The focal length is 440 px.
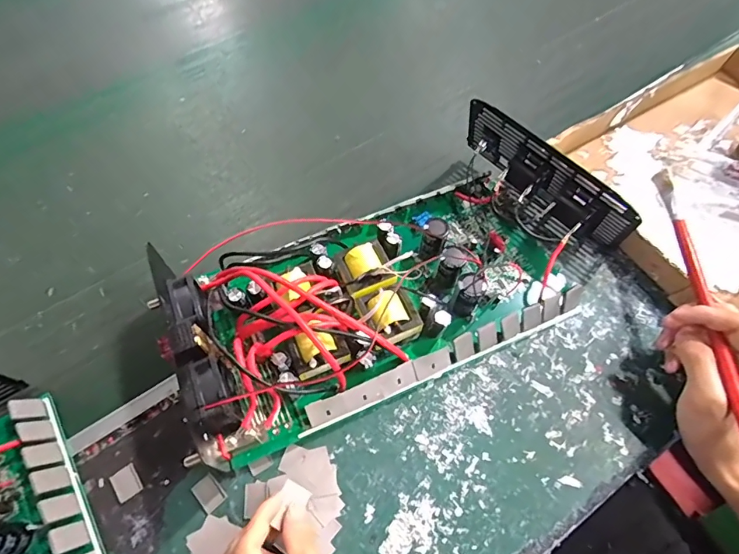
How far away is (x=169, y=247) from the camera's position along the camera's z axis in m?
0.47

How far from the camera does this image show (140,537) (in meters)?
0.33

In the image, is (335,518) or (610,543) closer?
(335,518)

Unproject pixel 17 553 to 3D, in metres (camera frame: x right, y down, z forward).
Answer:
(-0.258, 0.203, 0.319)

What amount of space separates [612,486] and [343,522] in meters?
0.21

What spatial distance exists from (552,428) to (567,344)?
0.08 metres

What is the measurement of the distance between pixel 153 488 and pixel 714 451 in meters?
0.43

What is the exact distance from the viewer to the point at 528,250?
1.452 feet

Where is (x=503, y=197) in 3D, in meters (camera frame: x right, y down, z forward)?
(0.137, -0.082, 0.454)

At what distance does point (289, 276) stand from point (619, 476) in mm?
314

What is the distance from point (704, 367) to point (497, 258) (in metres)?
0.18

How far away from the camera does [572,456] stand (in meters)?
0.35

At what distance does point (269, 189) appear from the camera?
0.49 metres

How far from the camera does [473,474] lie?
1.146ft

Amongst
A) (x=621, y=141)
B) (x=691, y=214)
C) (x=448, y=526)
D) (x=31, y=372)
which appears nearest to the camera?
(x=448, y=526)

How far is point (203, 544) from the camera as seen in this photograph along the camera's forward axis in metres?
0.33

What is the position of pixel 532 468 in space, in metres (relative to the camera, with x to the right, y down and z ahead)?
(0.130, 0.153, 0.349)

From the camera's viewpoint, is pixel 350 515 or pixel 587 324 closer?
pixel 350 515

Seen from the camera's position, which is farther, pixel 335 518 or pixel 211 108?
pixel 211 108

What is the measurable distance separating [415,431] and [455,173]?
0.28m

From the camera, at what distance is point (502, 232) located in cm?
45.0

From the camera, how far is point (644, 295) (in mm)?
422

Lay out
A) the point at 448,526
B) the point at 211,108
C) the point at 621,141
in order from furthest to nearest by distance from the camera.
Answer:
the point at 211,108
the point at 621,141
the point at 448,526
